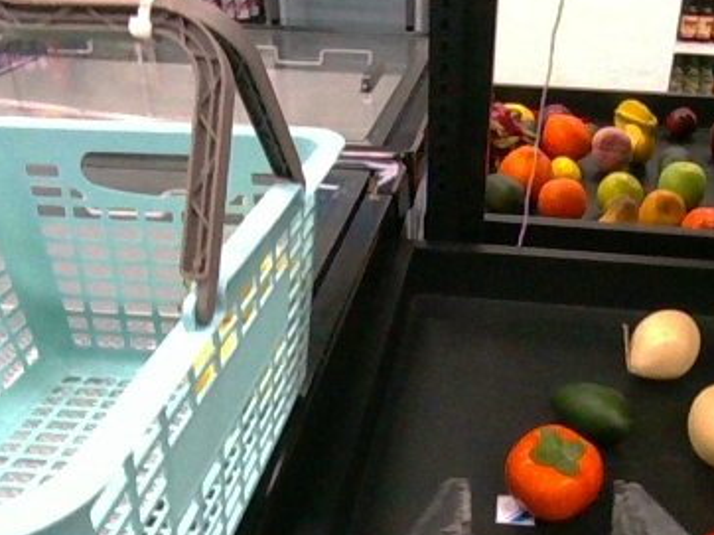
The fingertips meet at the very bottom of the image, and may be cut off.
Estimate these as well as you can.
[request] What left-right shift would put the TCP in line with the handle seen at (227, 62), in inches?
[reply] left: 4.3 inches
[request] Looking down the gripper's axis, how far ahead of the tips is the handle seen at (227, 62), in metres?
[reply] 0.259 metres
